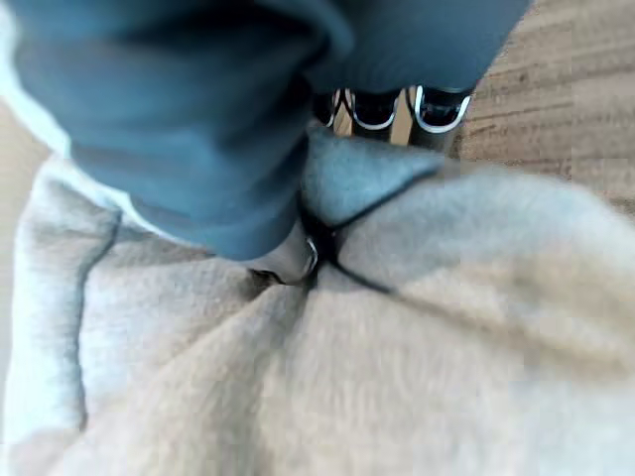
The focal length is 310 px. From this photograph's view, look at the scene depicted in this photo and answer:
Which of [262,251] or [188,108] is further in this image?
[262,251]

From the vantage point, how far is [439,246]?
7.9 centimetres

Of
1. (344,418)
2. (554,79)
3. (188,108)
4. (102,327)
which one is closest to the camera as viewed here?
(188,108)

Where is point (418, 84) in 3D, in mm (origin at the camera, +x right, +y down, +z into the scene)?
(29, -42, 78)

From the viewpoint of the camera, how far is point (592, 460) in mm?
54

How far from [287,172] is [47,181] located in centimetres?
7.5

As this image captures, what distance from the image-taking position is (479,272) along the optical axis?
0.076 meters

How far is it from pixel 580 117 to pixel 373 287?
419mm

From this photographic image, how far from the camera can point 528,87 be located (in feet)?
1.235

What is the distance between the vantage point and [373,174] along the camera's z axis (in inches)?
3.29

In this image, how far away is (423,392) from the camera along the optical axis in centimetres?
6.6

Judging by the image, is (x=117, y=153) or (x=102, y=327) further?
(x=102, y=327)

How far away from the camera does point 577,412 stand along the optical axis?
0.059 meters

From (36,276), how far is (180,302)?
0.043 m

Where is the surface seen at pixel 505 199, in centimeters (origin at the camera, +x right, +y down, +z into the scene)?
(5.0, -1.3, 7.8)

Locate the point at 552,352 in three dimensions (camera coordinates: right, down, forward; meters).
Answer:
(0.052, 0.021, 0.066)

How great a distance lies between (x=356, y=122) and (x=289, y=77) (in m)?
0.063

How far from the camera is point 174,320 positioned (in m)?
0.086

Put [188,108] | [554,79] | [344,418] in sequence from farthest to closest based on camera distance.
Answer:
[554,79] > [344,418] > [188,108]

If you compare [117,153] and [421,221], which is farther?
[421,221]

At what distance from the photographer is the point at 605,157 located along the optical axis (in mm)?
322

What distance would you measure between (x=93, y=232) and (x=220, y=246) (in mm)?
48

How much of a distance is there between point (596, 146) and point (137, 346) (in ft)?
1.482
